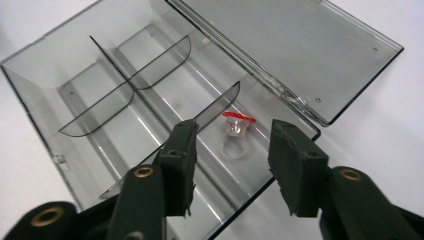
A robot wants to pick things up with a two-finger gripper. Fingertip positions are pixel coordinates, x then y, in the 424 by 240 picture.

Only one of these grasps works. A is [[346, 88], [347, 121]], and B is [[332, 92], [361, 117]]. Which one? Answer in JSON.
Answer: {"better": "B", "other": "slips"}

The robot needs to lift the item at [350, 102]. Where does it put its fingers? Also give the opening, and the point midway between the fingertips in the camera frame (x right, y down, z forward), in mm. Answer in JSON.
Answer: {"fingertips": [[339, 87], [368, 109]], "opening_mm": 25, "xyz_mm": [105, -16, 160]}

